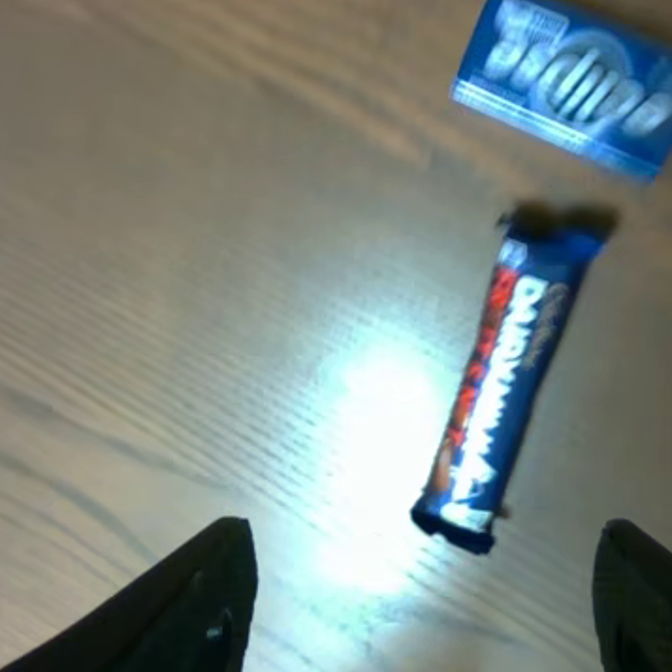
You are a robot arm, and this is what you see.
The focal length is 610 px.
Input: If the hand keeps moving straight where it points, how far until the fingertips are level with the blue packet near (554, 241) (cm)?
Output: Around 15 centimetres forward.
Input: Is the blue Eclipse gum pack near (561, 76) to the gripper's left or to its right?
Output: Right, I think.
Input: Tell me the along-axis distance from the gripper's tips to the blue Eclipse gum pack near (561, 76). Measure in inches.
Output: About 6 inches.
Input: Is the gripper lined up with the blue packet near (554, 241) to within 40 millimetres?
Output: no
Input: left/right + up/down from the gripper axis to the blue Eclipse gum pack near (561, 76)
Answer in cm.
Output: The gripper should go 5 centimetres right and 6 centimetres up.
